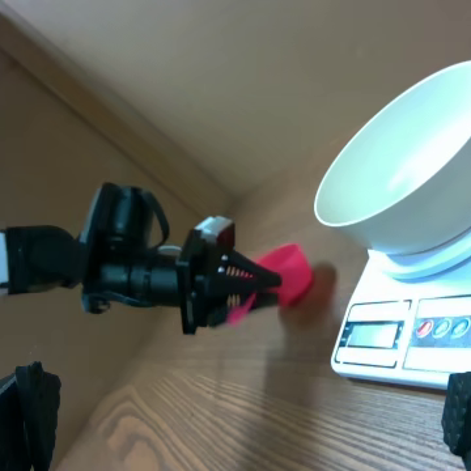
how far r the fingers from the pink scoop
(in centimetres) Return JSON. Answer: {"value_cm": 41.8}
I'm aiming for the white bowl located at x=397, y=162: left or right from here? Return JSON. Answer: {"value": "right"}
Which way is the white scale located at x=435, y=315 from the fingertips, left or right, and how far, in centimetres? Return JSON. Positive means right. Answer: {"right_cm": 12.8}
